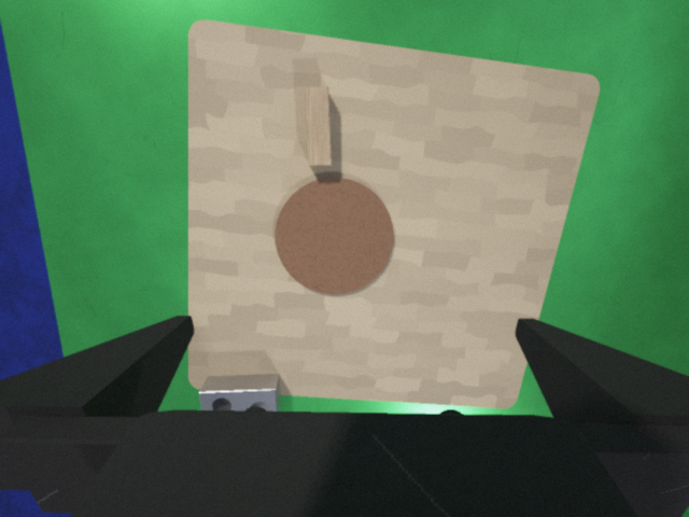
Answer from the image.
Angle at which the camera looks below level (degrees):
75
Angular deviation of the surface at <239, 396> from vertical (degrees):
89
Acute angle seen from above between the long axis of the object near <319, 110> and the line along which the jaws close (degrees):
88
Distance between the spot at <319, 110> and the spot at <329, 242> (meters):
0.100
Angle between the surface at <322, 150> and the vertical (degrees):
90
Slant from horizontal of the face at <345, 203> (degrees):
0
